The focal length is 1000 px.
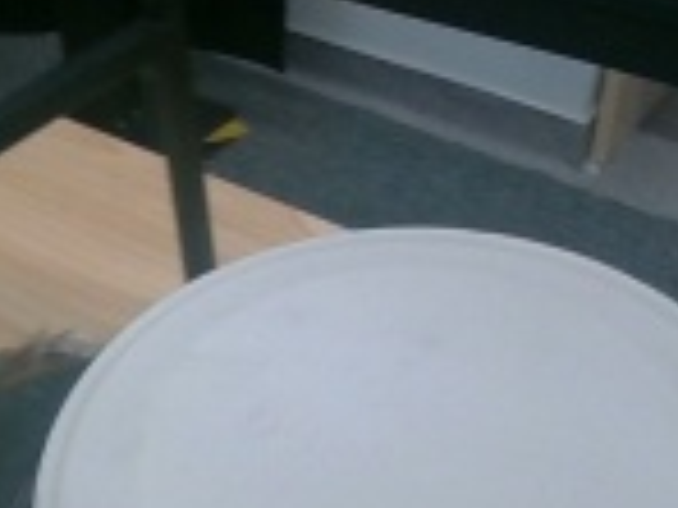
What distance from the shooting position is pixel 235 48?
2.018 meters

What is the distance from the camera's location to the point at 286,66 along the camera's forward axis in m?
2.018

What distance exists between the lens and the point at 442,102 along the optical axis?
1.877m

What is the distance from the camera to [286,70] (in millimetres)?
2041

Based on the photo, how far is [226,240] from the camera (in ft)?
1.614

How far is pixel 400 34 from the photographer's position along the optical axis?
1.868 meters

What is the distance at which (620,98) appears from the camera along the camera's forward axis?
5.747 feet
